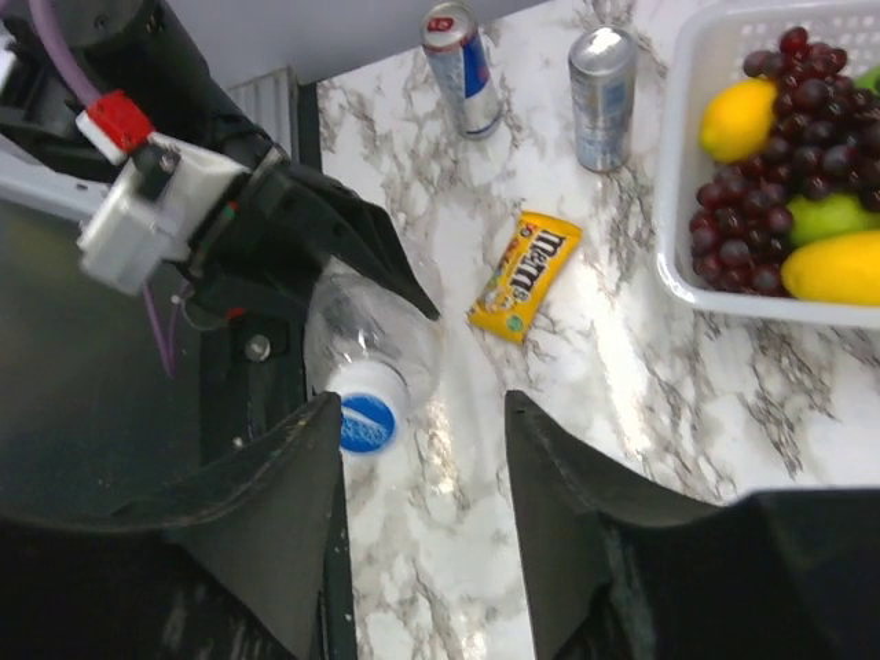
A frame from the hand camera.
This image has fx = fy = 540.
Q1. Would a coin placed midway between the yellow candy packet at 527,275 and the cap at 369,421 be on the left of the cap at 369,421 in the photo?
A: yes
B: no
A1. B

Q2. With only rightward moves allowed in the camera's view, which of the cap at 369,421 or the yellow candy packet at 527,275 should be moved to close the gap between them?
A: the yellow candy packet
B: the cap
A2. B

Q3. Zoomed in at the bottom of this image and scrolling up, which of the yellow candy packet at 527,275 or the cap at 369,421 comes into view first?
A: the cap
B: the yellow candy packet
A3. A

